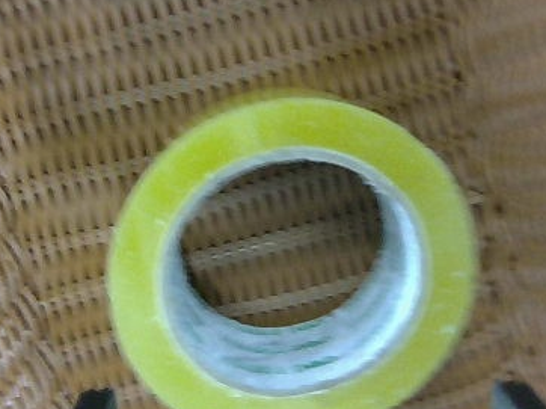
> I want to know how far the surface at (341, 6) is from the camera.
Estimated at 9.4 inches.
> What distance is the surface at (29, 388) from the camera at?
I'd estimate 9.6 inches.
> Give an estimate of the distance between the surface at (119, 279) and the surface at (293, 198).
About 3.0 inches.
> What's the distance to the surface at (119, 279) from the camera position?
7.9 inches.
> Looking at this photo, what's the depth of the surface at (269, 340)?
It's 9.9 inches away.
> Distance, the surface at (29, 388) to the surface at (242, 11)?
approx 5.9 inches
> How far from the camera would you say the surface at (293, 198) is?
Somewhere near 10.0 inches.
